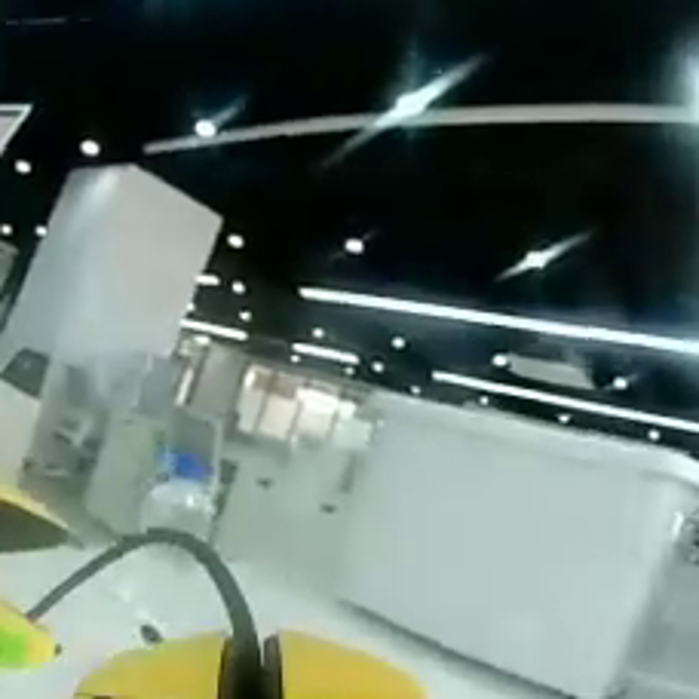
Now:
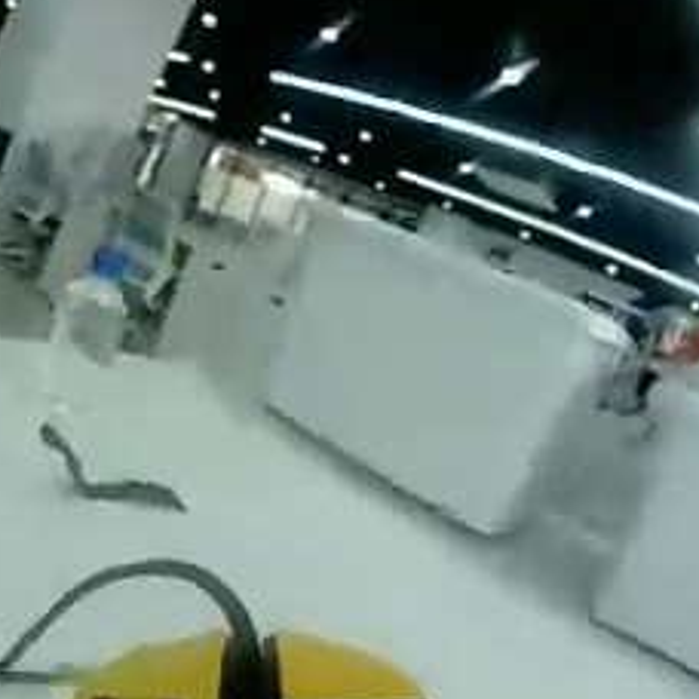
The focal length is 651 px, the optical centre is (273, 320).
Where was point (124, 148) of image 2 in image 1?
[161, 369]
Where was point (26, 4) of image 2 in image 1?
[55, 231]
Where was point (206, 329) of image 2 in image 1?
[262, 541]
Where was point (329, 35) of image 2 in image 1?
[354, 245]
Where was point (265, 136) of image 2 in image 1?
[298, 353]
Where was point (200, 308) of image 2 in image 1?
[252, 523]
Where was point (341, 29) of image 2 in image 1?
[365, 238]
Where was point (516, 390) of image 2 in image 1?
[605, 551]
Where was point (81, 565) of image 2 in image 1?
out of view
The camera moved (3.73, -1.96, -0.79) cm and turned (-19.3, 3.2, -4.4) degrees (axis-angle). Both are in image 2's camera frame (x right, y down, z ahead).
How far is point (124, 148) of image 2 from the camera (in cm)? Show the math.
In image 1: (161, 369)
Lens distortion: too large to triangulate
Depth by eye ≈ 405.8 cm
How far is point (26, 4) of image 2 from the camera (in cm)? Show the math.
In image 1: (55, 231)
Lens distortion: too large to triangulate
Depth by eye ≈ 454.5 cm
